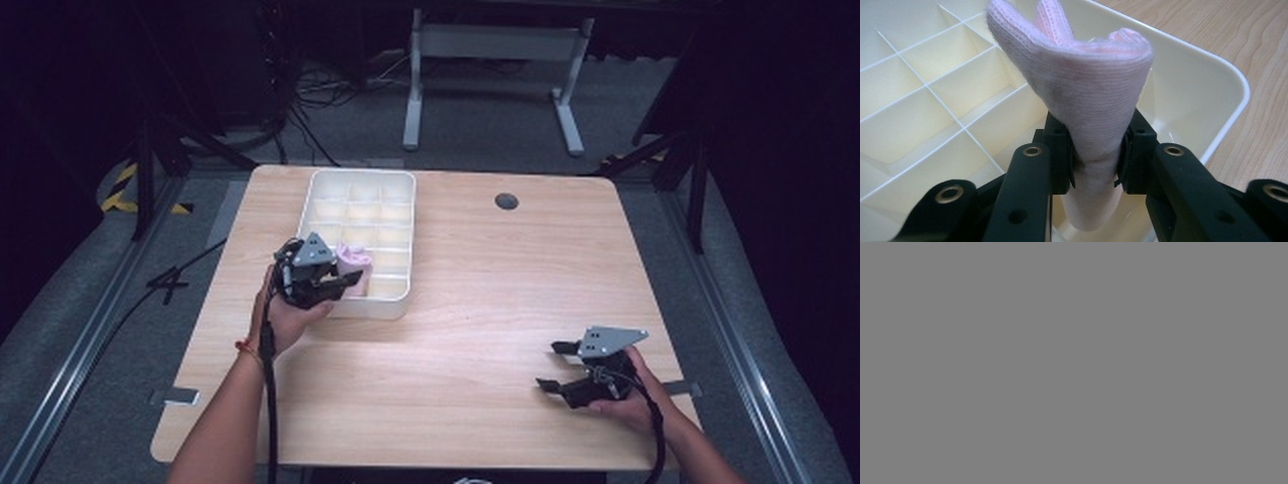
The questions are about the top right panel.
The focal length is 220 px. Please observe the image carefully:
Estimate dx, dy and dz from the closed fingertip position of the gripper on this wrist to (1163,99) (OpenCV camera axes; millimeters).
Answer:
(61, -19, 61)

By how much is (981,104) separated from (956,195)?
16.2 centimetres

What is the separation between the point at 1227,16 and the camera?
0.290 meters

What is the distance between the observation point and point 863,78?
173 millimetres

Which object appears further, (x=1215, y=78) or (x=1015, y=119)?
(x=1015, y=119)

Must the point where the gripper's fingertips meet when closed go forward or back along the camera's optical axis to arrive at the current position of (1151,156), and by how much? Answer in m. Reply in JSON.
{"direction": "back", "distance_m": 0.031}

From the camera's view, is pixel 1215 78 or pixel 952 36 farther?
pixel 952 36

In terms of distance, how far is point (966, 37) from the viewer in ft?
0.699

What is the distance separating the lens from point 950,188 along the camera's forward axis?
0.200ft

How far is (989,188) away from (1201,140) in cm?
13.9

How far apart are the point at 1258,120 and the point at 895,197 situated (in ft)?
0.921

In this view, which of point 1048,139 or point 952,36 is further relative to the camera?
point 952,36

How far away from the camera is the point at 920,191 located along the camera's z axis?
13.6 centimetres

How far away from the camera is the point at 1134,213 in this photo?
15.3 centimetres

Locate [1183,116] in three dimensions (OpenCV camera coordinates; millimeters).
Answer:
(83, -4, 165)

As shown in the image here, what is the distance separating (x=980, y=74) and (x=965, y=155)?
74 millimetres

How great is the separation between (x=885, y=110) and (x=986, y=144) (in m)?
0.070

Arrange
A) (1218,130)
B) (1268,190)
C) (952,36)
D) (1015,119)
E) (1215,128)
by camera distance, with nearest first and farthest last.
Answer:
(1268,190)
(1218,130)
(1215,128)
(1015,119)
(952,36)

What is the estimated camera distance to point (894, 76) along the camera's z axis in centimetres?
18.6

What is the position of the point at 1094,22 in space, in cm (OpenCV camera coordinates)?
(1.7, -8.0, 17.7)

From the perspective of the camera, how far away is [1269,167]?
17.0 centimetres

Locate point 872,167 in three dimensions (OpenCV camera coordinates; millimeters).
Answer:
(-145, 33, 157)

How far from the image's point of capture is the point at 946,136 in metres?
0.188

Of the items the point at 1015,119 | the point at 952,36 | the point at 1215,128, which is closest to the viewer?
the point at 1215,128

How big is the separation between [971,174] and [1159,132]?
15.4cm

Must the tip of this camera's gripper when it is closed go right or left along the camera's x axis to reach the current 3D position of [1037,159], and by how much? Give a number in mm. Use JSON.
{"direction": "left", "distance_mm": 22}

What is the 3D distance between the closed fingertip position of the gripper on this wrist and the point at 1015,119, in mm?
79
